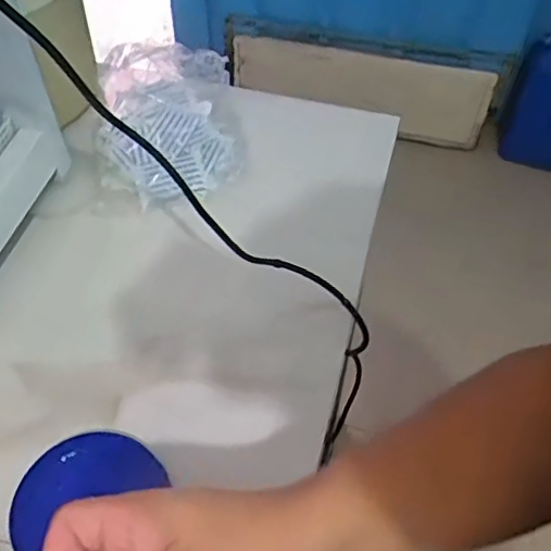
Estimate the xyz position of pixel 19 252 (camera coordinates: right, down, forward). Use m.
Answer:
(-0.274, -0.024, 0.676)

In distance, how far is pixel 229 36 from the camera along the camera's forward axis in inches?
74.71

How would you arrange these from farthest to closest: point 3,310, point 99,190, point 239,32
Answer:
point 239,32
point 99,190
point 3,310

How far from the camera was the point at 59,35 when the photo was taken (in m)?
0.768

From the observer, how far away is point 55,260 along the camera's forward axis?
0.669 metres

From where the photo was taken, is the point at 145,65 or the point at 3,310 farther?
the point at 145,65

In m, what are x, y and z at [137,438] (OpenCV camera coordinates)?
(-0.117, 0.138, 0.536)

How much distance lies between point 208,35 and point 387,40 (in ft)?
1.928

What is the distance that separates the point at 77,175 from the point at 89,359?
25.5 cm

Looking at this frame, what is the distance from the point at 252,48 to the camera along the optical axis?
186.4 cm

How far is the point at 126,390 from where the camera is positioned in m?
0.556

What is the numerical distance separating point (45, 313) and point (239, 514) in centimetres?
38.5

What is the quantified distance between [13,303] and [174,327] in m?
0.169

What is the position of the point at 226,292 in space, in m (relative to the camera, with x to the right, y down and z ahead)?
(-0.048, 0.017, 0.626)

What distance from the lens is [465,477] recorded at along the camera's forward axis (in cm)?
35.8

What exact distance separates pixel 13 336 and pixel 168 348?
0.151 m

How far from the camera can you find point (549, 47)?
1668 mm

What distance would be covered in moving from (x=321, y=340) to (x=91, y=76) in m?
0.482

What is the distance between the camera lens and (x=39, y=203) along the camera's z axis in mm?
704

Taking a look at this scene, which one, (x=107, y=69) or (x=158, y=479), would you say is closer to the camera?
(x=158, y=479)

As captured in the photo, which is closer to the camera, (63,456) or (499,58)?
(63,456)

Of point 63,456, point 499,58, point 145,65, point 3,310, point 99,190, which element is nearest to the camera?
point 63,456

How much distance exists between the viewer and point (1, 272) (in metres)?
0.662
